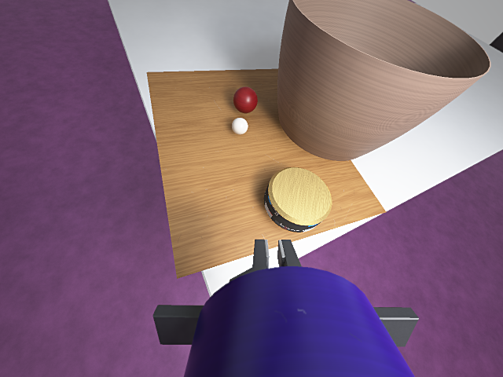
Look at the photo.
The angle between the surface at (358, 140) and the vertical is 13°.
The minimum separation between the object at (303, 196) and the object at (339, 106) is 5.2 centimetres.
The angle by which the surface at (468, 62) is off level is 89°.
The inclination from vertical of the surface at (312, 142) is 17°.
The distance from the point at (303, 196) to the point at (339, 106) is 11.4 centimetres.
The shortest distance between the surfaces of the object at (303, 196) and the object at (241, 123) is 9.6 centimetres.
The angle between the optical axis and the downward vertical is 32°.
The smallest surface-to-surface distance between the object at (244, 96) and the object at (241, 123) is 2.3 centimetres.
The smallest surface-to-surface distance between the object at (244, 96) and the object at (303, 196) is 13.6 centimetres.
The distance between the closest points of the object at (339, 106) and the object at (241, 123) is 5.9 centimetres.
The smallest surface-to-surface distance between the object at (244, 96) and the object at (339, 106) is 3.4 centimetres.
